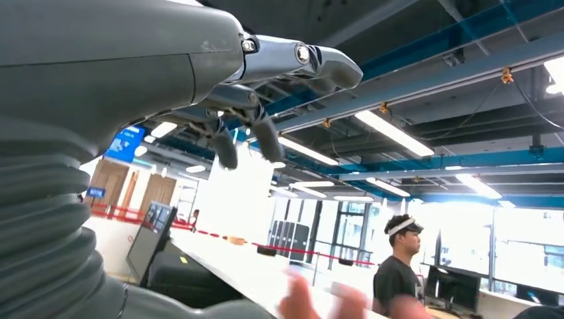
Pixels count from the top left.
### depth check: the spot at (x=109, y=262) vs the spot at (x=206, y=303), which is farther
the spot at (x=109, y=262)

### Distance from the spot at (x=109, y=262) to the spot at (x=206, y=303)? Round it.
101 centimetres

